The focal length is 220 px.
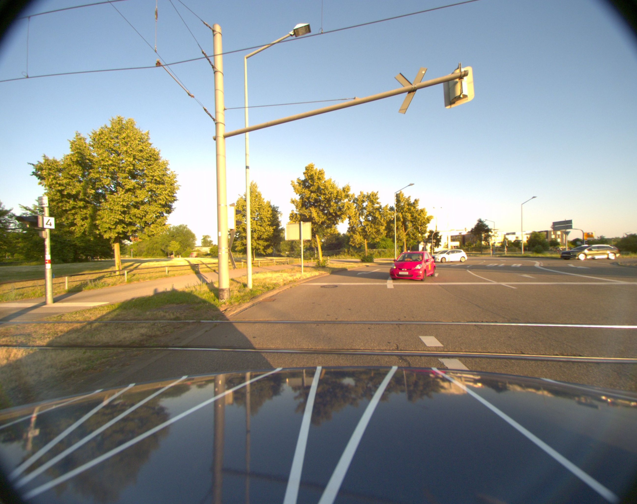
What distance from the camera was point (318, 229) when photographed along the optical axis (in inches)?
799

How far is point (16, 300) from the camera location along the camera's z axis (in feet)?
27.3

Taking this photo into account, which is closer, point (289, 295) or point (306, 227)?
point (289, 295)

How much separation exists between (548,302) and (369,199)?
943 inches

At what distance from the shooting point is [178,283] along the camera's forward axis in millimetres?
12328

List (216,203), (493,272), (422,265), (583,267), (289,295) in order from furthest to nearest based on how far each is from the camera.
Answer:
1. (583,267)
2. (493,272)
3. (422,265)
4. (289,295)
5. (216,203)

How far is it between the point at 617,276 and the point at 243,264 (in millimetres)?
26826

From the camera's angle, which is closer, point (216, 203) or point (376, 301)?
point (216, 203)

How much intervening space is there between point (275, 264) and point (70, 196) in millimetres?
16191

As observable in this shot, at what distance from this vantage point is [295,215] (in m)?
19.8

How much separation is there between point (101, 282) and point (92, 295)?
151 inches

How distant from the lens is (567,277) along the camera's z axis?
426 inches

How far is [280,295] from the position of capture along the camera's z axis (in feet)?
29.1

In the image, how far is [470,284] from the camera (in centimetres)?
1002

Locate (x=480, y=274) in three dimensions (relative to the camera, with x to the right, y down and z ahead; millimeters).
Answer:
(9624, 1177, 13371)

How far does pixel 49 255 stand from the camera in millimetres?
28197

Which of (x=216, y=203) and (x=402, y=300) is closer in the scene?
(x=216, y=203)

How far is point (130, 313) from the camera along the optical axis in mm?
6632

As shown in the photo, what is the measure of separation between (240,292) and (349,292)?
449cm

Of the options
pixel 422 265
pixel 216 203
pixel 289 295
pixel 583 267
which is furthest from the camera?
pixel 583 267

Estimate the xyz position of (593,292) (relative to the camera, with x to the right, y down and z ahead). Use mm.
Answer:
(9057, 1263, 7408)

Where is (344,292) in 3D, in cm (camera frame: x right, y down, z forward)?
(99, 155, 900)

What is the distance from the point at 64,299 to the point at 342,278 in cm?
1238
